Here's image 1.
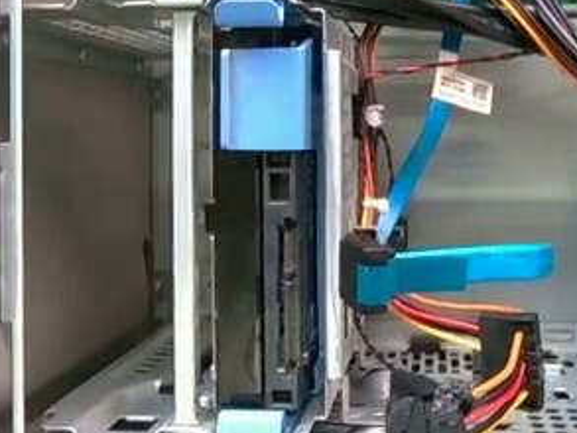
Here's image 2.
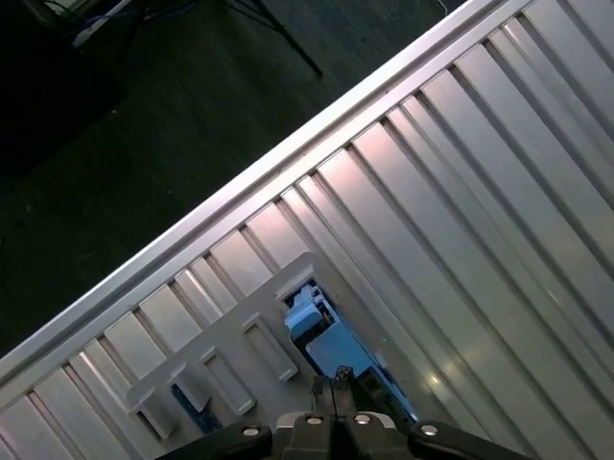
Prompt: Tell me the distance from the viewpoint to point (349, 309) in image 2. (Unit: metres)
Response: Approximately 0.333 m.

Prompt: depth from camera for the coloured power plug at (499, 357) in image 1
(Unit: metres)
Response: Approximately 0.201 m.

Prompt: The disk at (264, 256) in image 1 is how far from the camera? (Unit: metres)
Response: Approximately 0.208 m.

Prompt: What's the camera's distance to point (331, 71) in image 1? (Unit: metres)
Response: Approximately 0.205 m.

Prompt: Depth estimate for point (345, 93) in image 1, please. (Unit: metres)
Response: Approximately 0.222 m.

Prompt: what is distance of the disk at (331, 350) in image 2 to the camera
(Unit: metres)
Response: Approximately 0.179 m.

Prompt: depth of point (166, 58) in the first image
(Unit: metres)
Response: Approximately 0.346 m.

